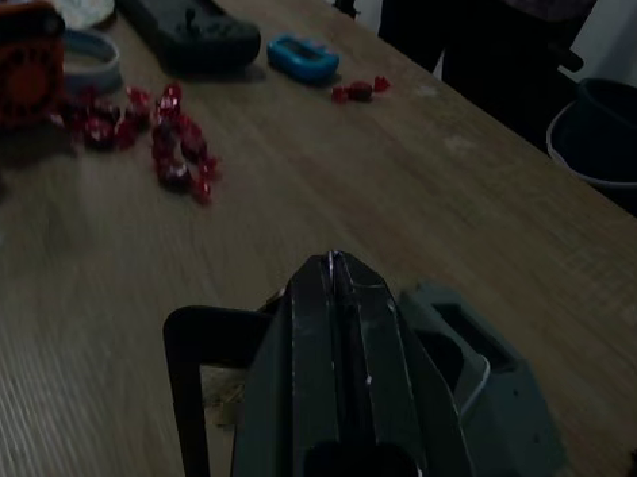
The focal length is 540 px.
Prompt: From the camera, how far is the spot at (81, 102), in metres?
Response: about 0.385 m

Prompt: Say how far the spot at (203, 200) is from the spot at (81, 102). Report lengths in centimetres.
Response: about 12.9 cm

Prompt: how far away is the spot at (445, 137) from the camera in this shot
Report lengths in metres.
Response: about 0.510 m

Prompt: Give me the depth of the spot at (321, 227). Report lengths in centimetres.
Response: about 36.5 cm

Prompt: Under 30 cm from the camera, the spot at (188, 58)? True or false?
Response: false

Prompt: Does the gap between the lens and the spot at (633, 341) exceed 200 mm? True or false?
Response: true

